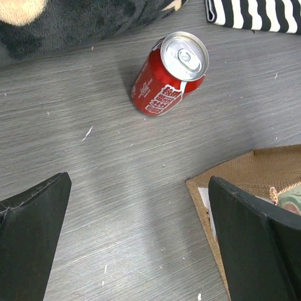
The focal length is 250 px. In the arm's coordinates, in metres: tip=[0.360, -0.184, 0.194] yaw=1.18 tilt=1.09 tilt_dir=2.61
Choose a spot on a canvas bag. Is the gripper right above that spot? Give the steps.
Canvas bag: pixel (255, 169)
Going straight down, the gripper lands at: (103, 188)
Gap right in the picture ≈ 0.183 m
Gap up in the picture ≈ 0.026 m
Picture right, in the arm's axes = (cos(yaw), sin(yaw)) = (cos(1.18), sin(1.18)) = (0.381, 0.925)
Picture up, in the arm's axes = (-sin(yaw), cos(yaw)) = (-0.925, 0.381)
Move = gap right * picture right + gap up * picture up = 0.183 * (0.381, 0.925) + 0.026 * (-0.925, 0.381) = (0.046, 0.179) m
New position = tip + move = (0.360, -0.184) + (0.046, 0.179) = (0.406, -0.005) m
Distance to move = sqrt(0.046^2 + 0.179^2) = 0.185 m
Lined up (within 0.02 m)? 0.185 >= 0.02, so no
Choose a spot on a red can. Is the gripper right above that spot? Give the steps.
Red can: pixel (168, 74)
Going straight down, the gripper lands at: (103, 188)
Gap right in the picture ≈ 0.047 m
Gap up in the picture ≈ 0.110 m
Picture right, in the arm's axes = (cos(yaw), sin(yaw)) = (cos(1.18), sin(1.18)) = (0.381, 0.925)
Picture up, in the arm's axes = (-sin(yaw), cos(yaw)) = (-0.925, 0.381)
Move = gap right * picture right + gap up * picture up = 0.047 * (0.381, 0.925) + 0.110 * (-0.925, 0.381) = (-0.084, 0.085) m
New position = tip + move = (0.360, -0.184) + (-0.084, 0.085) = (0.276, -0.099) m
Distance to move = sqrt((-0.084)^2 + 0.085^2) = 0.120 m
Lined up (within 0.02 m)? 0.120 >= 0.02, so no
